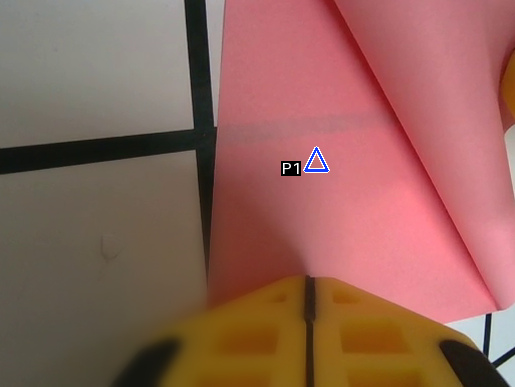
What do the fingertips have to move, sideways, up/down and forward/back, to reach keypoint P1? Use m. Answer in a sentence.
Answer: The move is 0.00 m to the right, 0.03 m up and 0.01 m forward.
